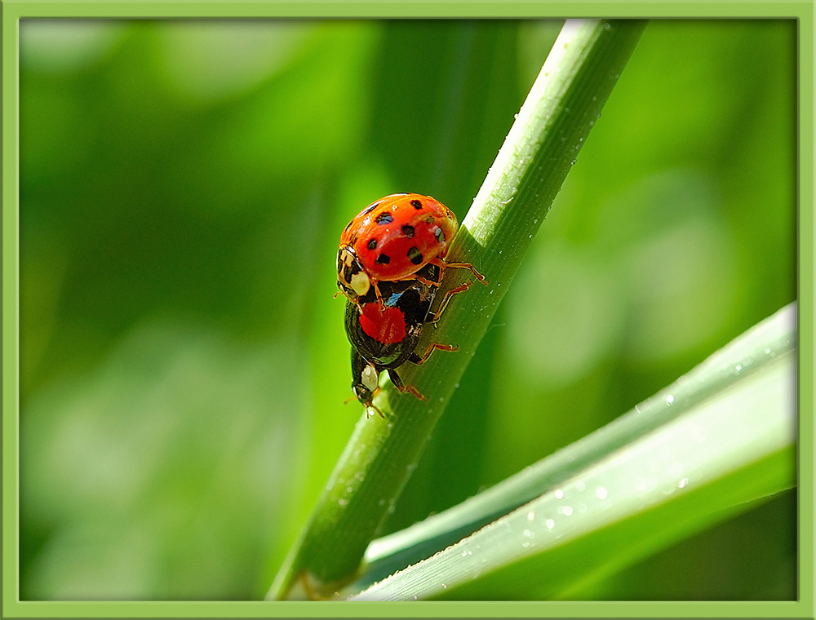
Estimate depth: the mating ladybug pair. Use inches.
I'd estimate 2.2 inches.
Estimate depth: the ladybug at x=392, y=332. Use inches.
I'd estimate 2.1 inches.
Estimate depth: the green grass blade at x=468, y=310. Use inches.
I'd estimate 1.9 inches.
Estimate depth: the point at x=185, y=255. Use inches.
I'd estimate 3.0 inches.
